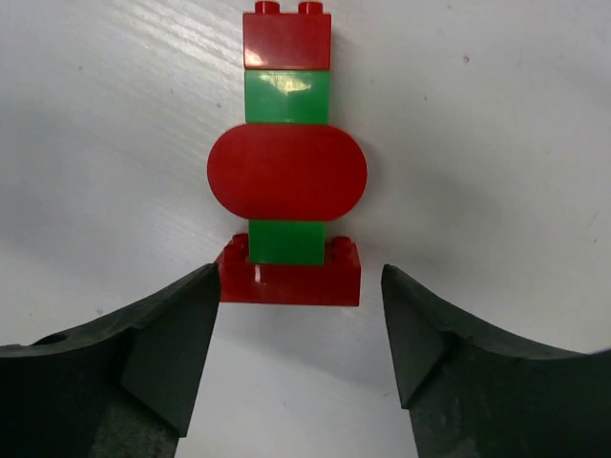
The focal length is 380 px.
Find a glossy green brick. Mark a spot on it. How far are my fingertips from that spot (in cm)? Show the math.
Where the fingertips would meet: pixel (299, 274), depth: about 14.9 cm
Glossy green brick: pixel (279, 95), depth: about 13.9 cm
Forward = object depth - fingertip depth = 13.9 - 14.9 = -1.0 cm
Right of the fingertips: about -0.7 cm
Down from the fingertips: about -6.7 cm
Straight-line distance = sqrt(forward^2 + right^2 + down^2) = sqrt((-1.0)^2 + (-0.7)^2 + (-6.7)^2) = 6.8 cm
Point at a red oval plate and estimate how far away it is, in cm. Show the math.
Location: (291, 172)
Opposite edges: (207, 172), (366, 172)
Span in pixels = 366 - 207 = 159 px
True span: about 6.2 cm
Depth = focal length * true span / span in pixels = 380 * 6.2 / 159 = 14.8 cm
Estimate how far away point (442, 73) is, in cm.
16.3
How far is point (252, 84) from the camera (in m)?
0.138
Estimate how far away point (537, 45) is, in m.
0.158
